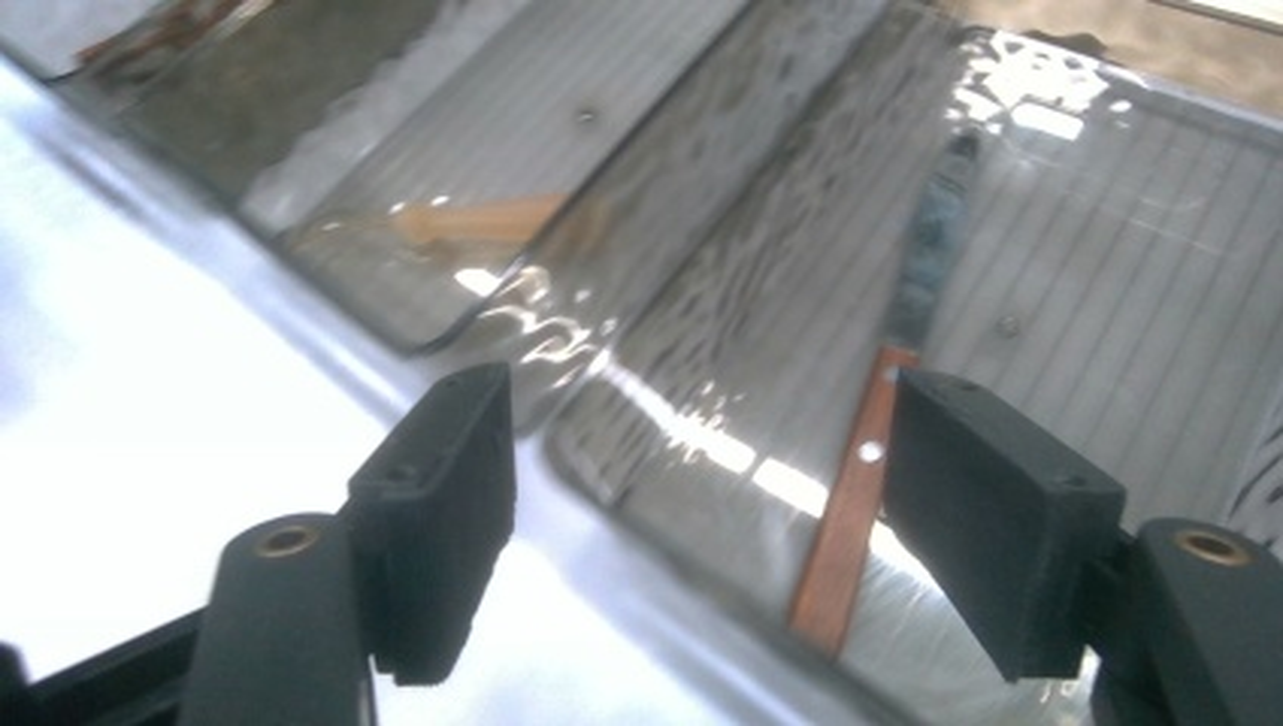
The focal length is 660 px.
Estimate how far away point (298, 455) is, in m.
0.237
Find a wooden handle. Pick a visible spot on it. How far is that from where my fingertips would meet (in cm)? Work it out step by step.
Where the fingertips would meet: pixel (692, 401), depth ≈ 11.2 cm
Wooden handle: pixel (827, 591), depth ≈ 19.3 cm
Ahead = object depth - fingertip depth = 19.3 - 11.2 = 8.1 cm
Right of the fingertips ≈ 4.6 cm
Down from the fingertips ≈ 6.1 cm
Straight-line distance = √(ahead² + right² + down²) = √(8.1² + 4.6² + 6.1²) = 11.1 cm
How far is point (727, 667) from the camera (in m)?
0.191
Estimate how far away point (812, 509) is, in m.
0.204
